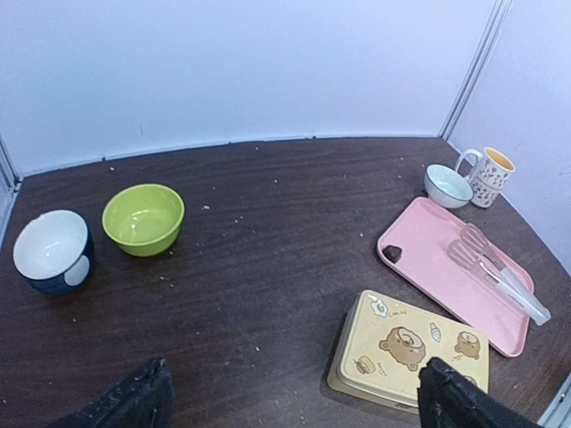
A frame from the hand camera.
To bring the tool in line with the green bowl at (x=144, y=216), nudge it left.
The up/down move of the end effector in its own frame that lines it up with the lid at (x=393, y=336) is 0.155 meters down.
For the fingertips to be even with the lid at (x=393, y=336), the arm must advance 0.165 meters.
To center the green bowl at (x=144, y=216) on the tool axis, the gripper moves 0.223 meters to the left and 0.071 meters down.
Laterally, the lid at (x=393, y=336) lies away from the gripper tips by 0.109 meters to the right.
